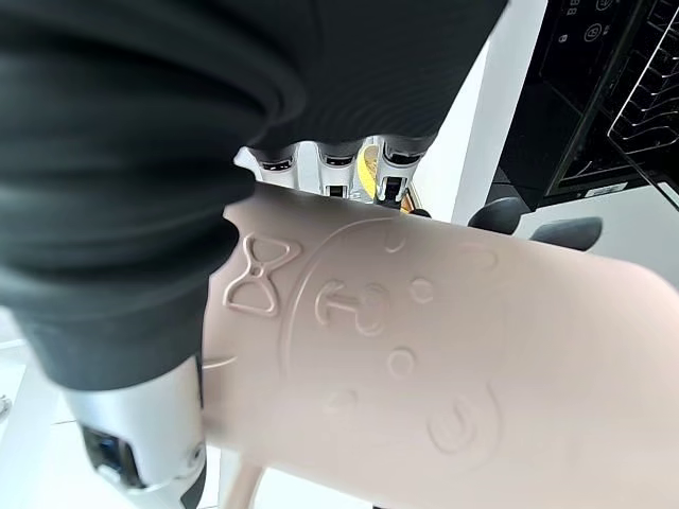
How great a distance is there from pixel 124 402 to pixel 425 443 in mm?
75

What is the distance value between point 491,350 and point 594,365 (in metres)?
0.029

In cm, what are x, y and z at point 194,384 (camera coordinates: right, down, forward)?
(-3.3, 2.9, 8.6)

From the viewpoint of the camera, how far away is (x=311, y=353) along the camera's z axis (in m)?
0.098

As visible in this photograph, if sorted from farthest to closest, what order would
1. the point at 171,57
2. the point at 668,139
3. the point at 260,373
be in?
the point at 668,139
the point at 260,373
the point at 171,57

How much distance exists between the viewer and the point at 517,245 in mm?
114

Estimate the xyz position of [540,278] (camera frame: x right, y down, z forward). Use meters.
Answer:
(0.070, 0.003, 0.109)

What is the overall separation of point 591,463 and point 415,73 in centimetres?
10.7

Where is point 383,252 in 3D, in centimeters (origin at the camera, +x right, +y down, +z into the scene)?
(2.0, -0.6, 11.1)

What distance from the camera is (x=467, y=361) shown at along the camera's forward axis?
0.097m

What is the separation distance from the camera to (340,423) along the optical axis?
0.304 ft

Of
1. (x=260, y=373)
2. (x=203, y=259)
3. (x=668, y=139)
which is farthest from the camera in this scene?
(x=668, y=139)

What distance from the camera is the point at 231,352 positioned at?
0.328ft

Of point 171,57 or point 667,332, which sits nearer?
point 171,57

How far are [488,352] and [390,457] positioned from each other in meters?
0.041

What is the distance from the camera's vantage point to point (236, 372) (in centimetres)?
9.8

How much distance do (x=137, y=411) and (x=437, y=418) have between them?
7.5 centimetres

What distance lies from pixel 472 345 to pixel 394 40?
8.0 cm

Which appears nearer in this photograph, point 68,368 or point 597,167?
point 68,368

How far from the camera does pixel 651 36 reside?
334 mm

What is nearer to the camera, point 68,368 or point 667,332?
point 68,368

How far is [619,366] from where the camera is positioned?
3.77 inches

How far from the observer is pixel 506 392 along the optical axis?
0.306ft
